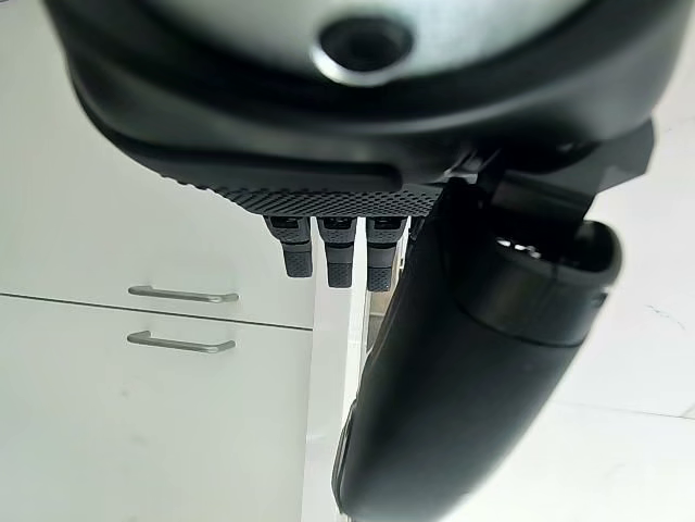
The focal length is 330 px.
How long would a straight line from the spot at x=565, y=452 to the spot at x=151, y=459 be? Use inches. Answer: 24.4 inches
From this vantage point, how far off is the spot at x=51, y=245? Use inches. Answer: 18.2 inches
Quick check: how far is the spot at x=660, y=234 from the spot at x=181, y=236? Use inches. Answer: 25.7 inches
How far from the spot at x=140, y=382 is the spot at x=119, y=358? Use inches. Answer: 1.7 inches
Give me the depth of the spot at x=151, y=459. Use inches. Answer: 18.2 inches
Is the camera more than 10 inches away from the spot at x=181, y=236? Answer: yes
